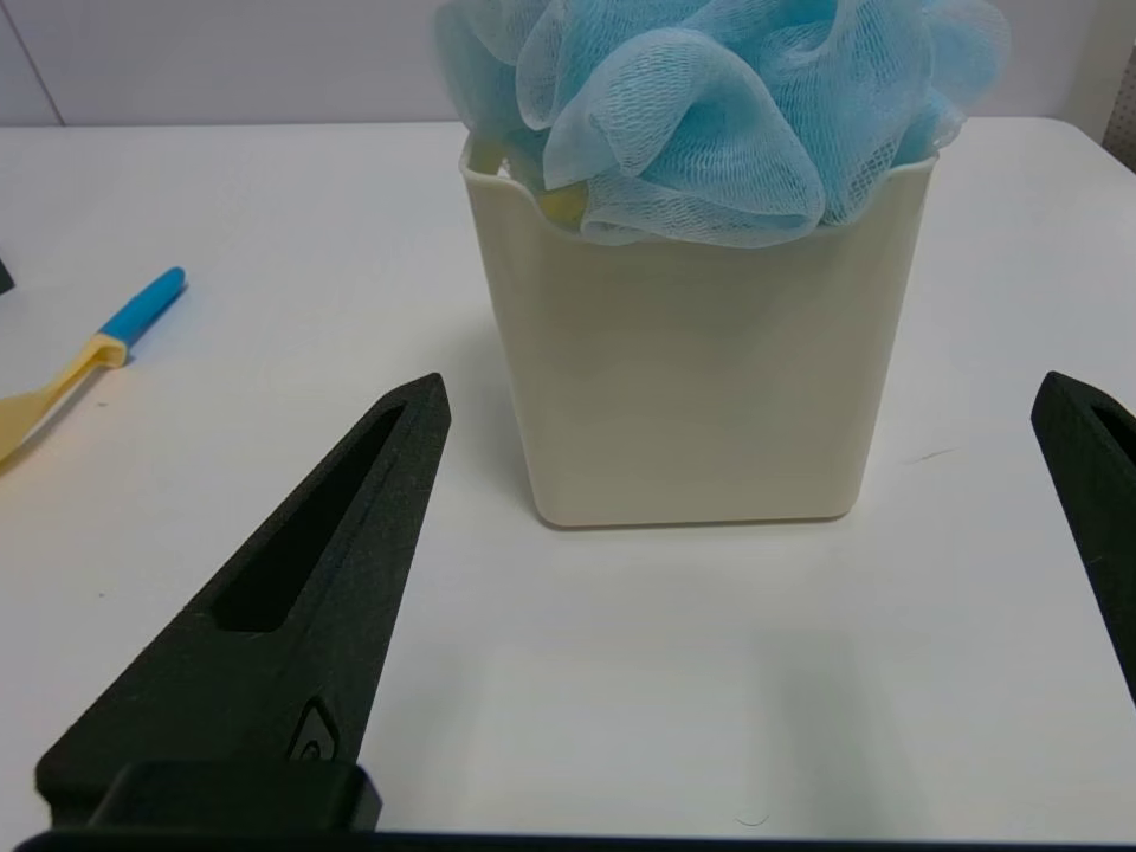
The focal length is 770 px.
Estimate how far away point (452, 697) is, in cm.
21.0
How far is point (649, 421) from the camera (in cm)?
22.5
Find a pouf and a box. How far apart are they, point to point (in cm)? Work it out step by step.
Pouf: at (712, 101), depth ≈ 15.4 cm
Box: at (697, 378), depth ≈ 21.4 cm
Gap across the image ≈ 5.2 cm
Depth gap = 21.4 - 15.4 = 6.0 cm
Total distance = sqrt(gap across the image^2 + depth gap^2) = sqrt(5.2^2 + 6.0^2) = 7.9 cm
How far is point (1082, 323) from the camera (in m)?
0.358
